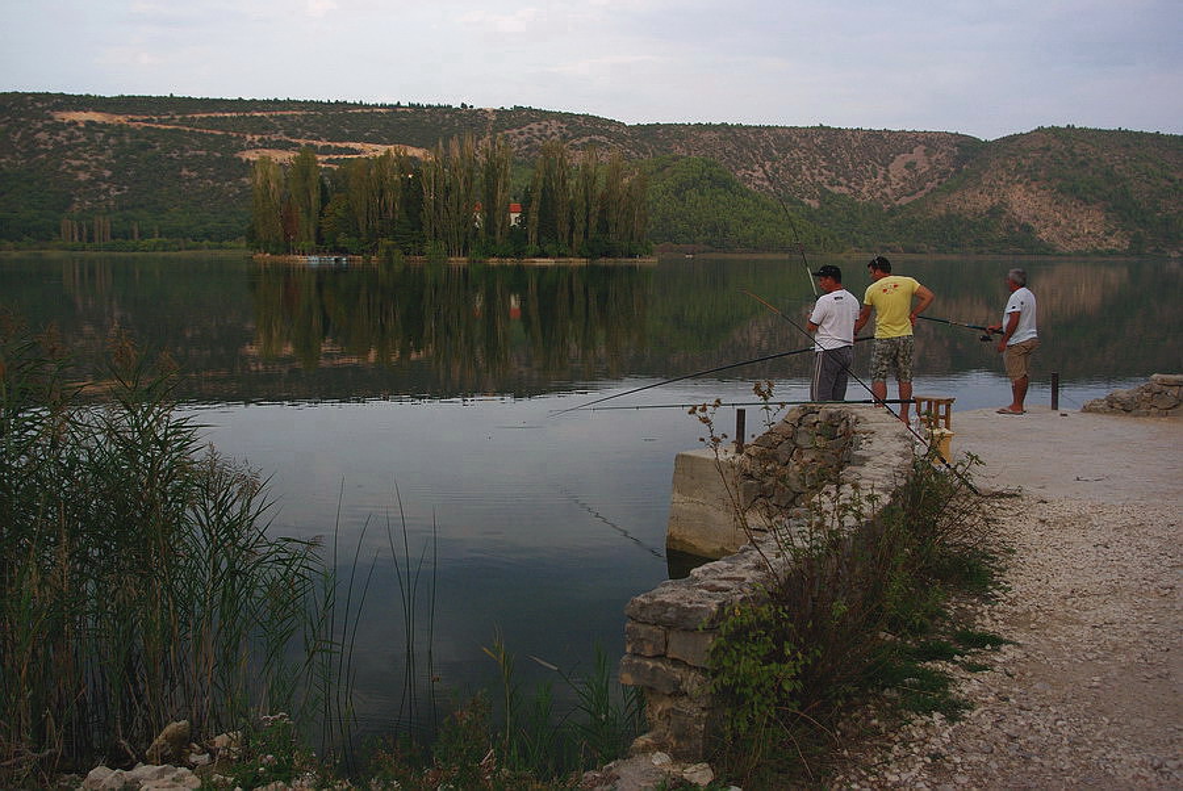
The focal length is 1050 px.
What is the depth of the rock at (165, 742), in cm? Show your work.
Edge pixels: (188, 720), (150, 763)
True size ≈ 27.1 cm
Size in pixels = sqrt((188 - 150)^2 + (763 - 720)^2) = 57 px
Depth = focal length * true size / size in pixels = 1050 * 27.1 / 57 = 499.2 cm
